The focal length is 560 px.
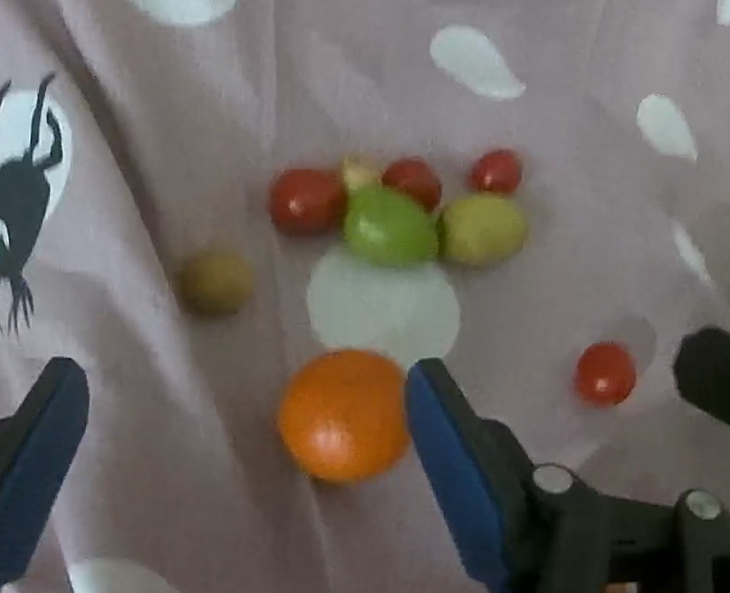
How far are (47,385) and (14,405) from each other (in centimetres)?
10.1

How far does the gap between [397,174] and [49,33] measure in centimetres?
17.0

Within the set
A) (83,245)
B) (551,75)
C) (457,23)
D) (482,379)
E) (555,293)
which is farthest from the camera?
(551,75)

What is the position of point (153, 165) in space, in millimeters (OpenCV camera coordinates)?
(-85, -53, 208)

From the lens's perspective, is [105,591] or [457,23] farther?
[457,23]

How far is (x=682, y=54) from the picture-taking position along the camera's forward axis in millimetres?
405

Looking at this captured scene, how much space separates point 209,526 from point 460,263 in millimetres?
166

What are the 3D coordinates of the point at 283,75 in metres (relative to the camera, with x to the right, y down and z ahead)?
(-0.038, -0.108, 0.255)

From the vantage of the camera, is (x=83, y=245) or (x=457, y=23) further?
(x=457, y=23)

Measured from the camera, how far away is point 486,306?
251 millimetres

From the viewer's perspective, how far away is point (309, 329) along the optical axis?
8.75 inches

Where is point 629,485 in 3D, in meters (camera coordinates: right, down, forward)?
(0.114, 0.081, 0.207)

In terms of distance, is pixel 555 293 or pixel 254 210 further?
pixel 555 293

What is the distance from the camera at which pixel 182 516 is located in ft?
0.469

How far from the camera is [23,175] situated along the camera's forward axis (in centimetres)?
17.5

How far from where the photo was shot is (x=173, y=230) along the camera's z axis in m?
0.212

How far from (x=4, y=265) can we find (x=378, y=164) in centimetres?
17.5

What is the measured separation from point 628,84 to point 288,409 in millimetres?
390

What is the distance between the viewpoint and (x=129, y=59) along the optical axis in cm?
20.6

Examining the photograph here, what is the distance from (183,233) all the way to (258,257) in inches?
1.36

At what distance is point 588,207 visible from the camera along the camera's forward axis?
0.290 metres

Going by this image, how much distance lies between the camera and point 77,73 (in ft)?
0.620

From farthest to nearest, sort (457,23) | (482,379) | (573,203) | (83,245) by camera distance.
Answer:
(457,23), (573,203), (482,379), (83,245)
